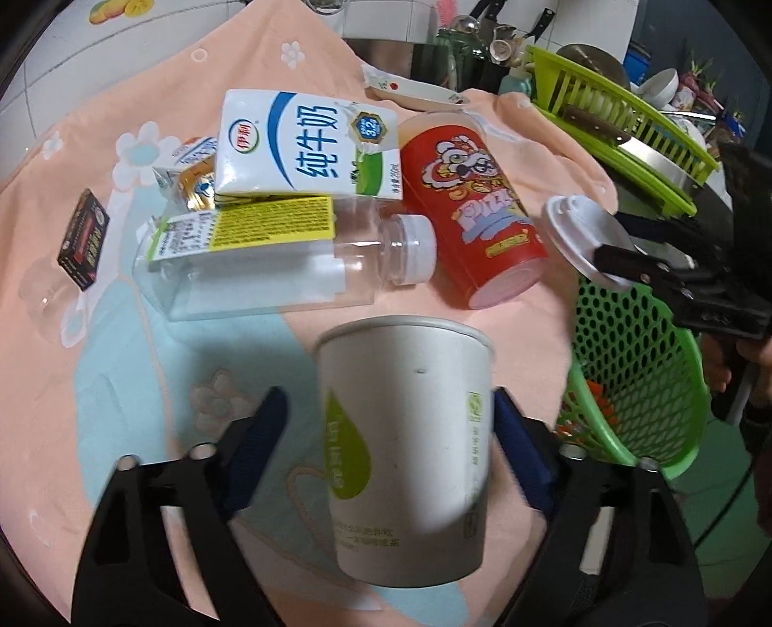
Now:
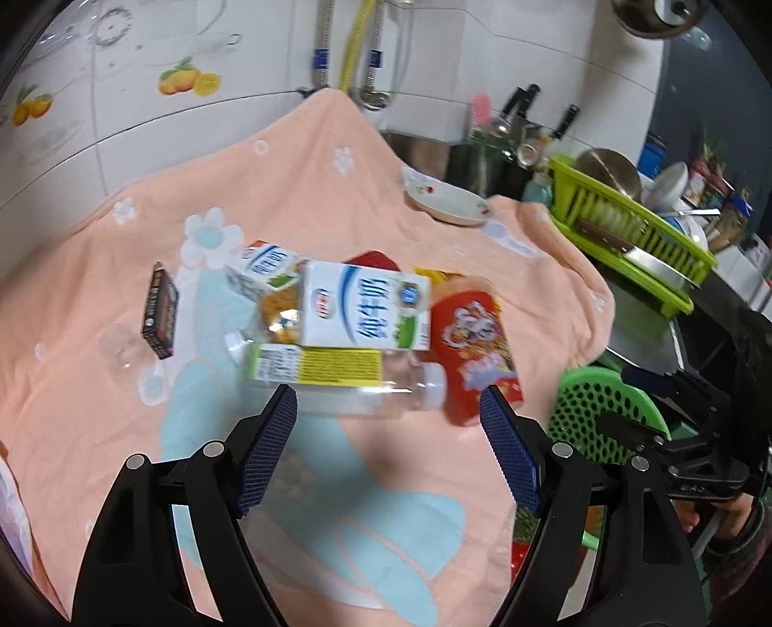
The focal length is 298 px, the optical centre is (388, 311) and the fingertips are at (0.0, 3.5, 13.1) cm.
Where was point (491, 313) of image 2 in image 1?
[485, 150]
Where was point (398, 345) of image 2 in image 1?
[357, 189]
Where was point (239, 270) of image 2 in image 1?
[168, 166]
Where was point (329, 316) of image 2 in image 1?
[252, 150]
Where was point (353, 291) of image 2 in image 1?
[287, 119]
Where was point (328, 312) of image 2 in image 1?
[251, 145]
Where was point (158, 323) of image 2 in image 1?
[77, 245]
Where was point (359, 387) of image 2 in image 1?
[301, 243]
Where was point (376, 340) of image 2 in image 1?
[324, 180]
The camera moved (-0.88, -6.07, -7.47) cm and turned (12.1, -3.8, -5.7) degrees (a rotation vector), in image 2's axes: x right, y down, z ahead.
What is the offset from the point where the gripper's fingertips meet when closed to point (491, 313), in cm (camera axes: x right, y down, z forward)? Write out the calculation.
Same point in image 1: (485, 150)
Lens distortion: too large to triangulate
Depth by eye ≈ 24.9 cm
Right of the camera ≈ 9.0 cm
Down from the camera ≈ 0.2 cm
From the fingertips = (right, down, depth) - fingertips = (9.0, 0.2, 24.9) - (0.0, 3.5, 13.1) = (9.0, -3.3, 11.8) cm
If I closed now, would that point be between the fingertips? no
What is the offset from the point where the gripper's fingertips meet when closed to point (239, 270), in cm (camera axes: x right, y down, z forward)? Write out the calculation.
Same point in image 1: (168, 166)
Lens distortion: too large to triangulate
Depth by eye ≈ 30.9 cm
Right of the camera ≈ -17.1 cm
Down from the camera ≈ -4.7 cm
From the fingertips = (right, down, depth) - fingertips = (-17.1, -4.7, 30.9) - (0.0, 3.5, 13.1) = (-17.1, -8.2, 17.8) cm
If I closed now, would that point be between the fingertips? no
